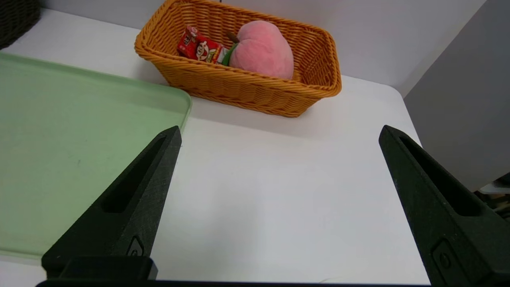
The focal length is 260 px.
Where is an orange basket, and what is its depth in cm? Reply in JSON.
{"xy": [240, 88], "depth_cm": 37.5}
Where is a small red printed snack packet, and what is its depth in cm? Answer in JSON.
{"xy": [197, 47], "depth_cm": 41.9}
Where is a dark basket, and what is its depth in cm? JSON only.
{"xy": [22, 12], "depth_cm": 42.4}
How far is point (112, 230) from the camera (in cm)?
6.5
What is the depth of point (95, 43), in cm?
46.0
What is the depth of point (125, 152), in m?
0.332
